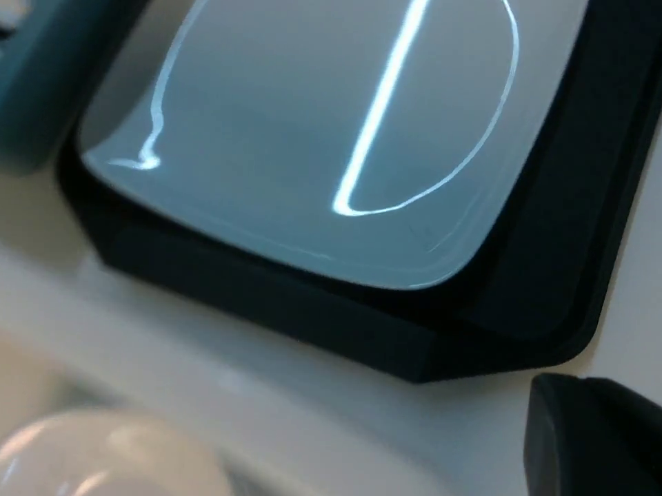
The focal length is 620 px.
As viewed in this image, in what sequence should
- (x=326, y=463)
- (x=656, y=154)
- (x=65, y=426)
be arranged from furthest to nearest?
(x=656, y=154) > (x=65, y=426) > (x=326, y=463)

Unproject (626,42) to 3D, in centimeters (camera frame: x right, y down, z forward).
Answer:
(16.2, -11.3, 34.1)

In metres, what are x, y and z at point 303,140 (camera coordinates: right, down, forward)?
(-0.016, -0.061, 0.351)

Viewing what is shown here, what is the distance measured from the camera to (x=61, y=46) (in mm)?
328

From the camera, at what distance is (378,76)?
35.6 centimetres

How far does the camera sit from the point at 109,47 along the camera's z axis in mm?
379

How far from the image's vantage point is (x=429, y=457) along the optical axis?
0.972 feet

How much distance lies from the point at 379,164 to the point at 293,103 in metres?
0.064

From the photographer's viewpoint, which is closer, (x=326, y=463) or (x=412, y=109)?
(x=326, y=463)

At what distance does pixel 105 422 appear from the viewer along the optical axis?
0.287m

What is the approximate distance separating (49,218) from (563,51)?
0.301 m

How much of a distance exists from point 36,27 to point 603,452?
311 millimetres

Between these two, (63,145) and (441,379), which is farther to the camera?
(63,145)

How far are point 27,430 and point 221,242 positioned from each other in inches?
5.03

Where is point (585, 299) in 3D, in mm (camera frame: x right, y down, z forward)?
(126, 25, 306)

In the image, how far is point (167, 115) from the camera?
1.208 feet

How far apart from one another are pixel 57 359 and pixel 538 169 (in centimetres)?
24.8

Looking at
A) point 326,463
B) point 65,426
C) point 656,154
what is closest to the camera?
point 326,463

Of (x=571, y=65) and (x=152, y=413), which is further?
(x=571, y=65)

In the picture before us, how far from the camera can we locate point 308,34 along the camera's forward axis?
37.2 cm

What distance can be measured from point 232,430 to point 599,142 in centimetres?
25.1

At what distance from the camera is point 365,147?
1.128 feet

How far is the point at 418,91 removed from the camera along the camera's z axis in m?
0.350
